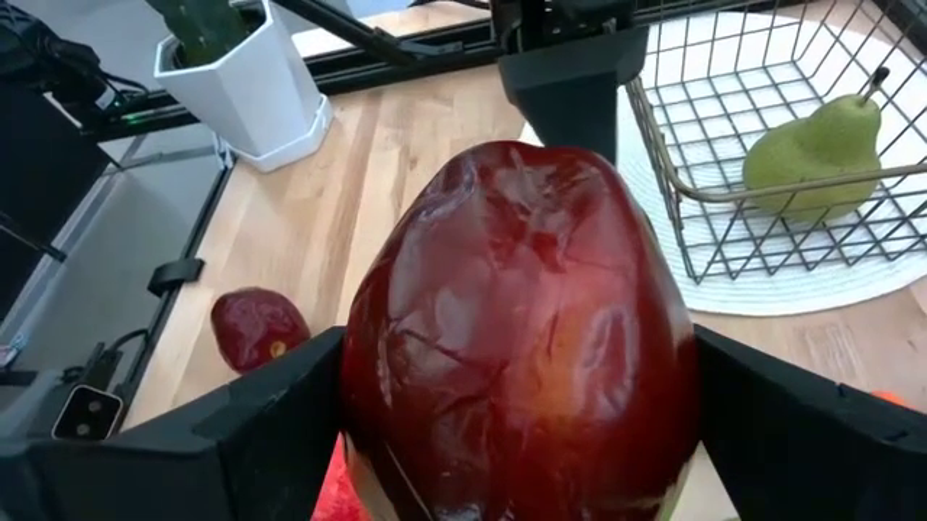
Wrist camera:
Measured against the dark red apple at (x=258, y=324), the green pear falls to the right in the image.
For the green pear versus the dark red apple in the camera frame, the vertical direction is up.
